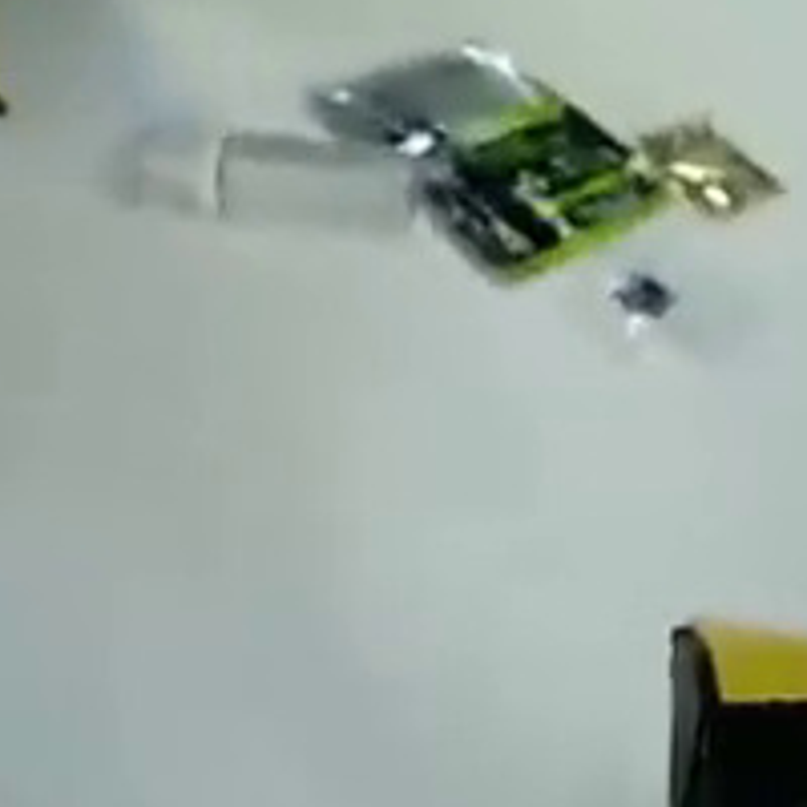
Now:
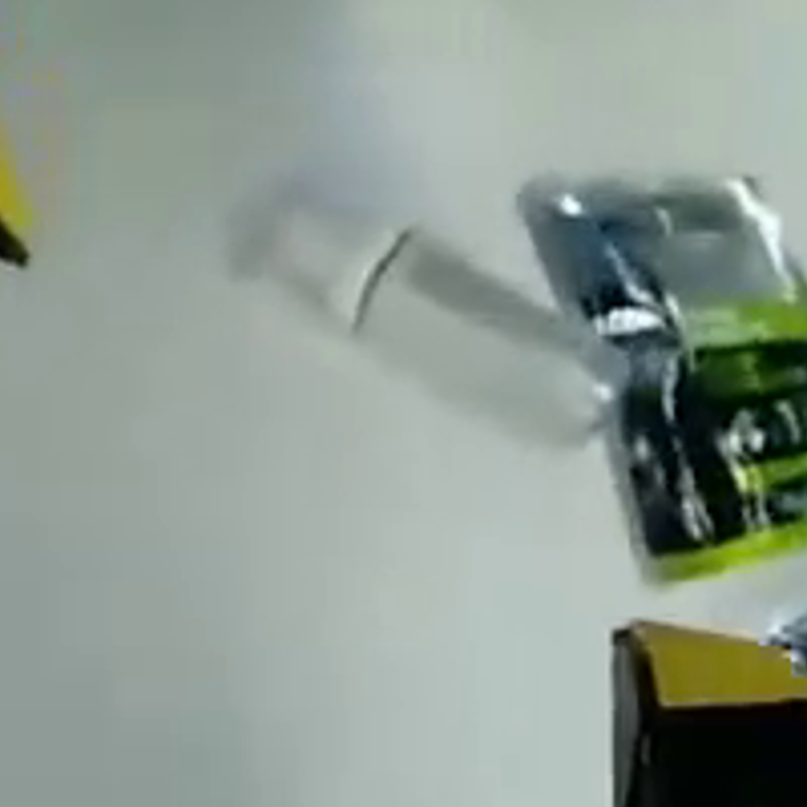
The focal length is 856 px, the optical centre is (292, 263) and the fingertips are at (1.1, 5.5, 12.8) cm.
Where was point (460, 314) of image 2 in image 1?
[295, 164]
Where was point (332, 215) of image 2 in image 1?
[172, 147]
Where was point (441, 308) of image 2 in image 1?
[272, 162]
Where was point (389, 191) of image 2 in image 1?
[205, 124]
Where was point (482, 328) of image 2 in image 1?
[312, 169]
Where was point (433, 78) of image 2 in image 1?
[214, 53]
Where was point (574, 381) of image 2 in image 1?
[389, 187]
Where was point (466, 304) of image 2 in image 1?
[287, 155]
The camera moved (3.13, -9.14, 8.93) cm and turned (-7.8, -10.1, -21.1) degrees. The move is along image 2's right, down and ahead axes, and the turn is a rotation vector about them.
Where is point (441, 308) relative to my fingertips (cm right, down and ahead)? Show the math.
Same point in image 1: (272, 162)
Lens distortion: small
Corrected for the turn = (272, 162) rotated by (7.8, 10.1, 21.1) degrees = (484, 69)
Disparity in y = 69 - 308 = -239 px
Pixels from centre = 69 - 263 = -194 px
Depth = (focal length × move down - pixels from centre × move ahead) / disparity = (856 × (-9.14) - (-194) × 8.93) / (-239) = (-7823.84 - (-1732.42)) / (-239) = -6091.42 / (-239) = 25.5 cm
Right of the camera = (x - centre x) × depth / focal length = (441 - 292) × 25.5 / 856 = 4.4 cm
Down from the camera = (y - centre y) × depth / focal length = (308 - 263) × 25.5 / 856 = 1.3 cm
From the fingertips = (right, down, depth) - fingertips = (4.4, 1.3, 25.5) - (1.1, 5.5, 12.8) = (3.3, -4.2, 12.7) cm
Between the fingers? no
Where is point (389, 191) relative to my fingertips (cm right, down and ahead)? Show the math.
Same point in image 1: (205, 124)
Lens distortion: small
Corrected for the turn = (205, 124) rotated by (7.8, 10.1, 21.1) degrees = (433, 8)
Disparity in y = 8 - 191 = -183 px
Pixels from centre = 8 - 263 = -255 px
Depth = (focal length × move down - pixels from centre × move ahead) / disparity = (856 × (-9.14) - (-255) × 8.93) / (-183) = (-7823.84 - (-2277.15)) / (-183) = -5546.69 / (-183) = 30.3 cm
Right of the camera = (x - centre x) × depth / focal length = (389 - 292) × 30.3 / 856 = 3.4 cm
Down from the camera = (y - centre y) × depth / focal length = (191 - 263) × 30.3 / 856 = -2.5 cm
From the fingertips = (right, down, depth) - fingertips = (3.4, -2.5, 30.3) - (1.1, 5.5, 12.8) = (2.3, -8.0, 17.5) cm
Between the fingers? no
